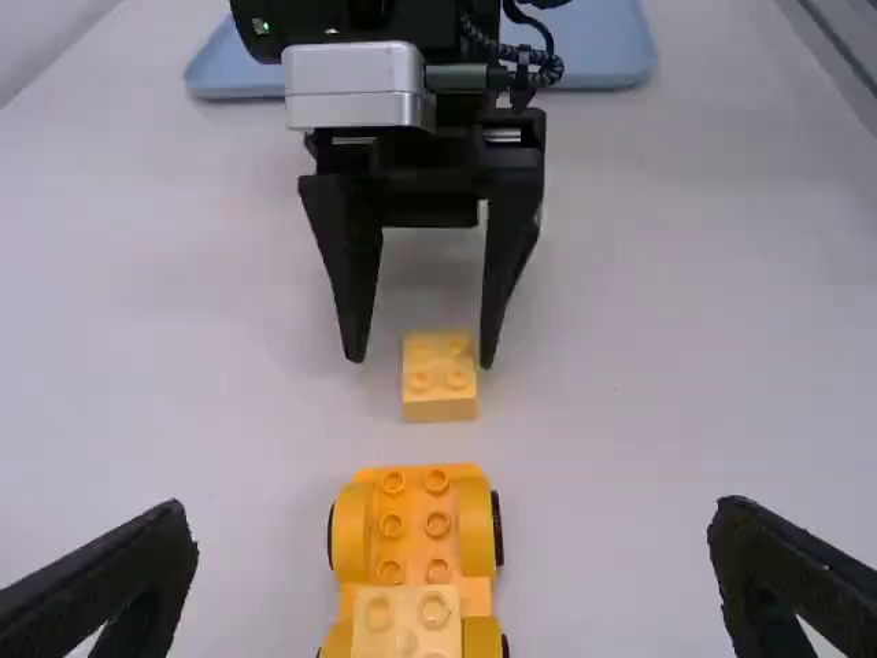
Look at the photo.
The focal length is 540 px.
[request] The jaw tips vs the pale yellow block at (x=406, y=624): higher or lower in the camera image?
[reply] higher
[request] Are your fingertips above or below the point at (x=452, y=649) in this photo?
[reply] above
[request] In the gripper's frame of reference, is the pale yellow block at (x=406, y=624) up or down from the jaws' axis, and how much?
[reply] 7.3 centimetres down
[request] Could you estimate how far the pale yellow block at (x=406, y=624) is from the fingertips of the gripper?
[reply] ~8.1 centimetres
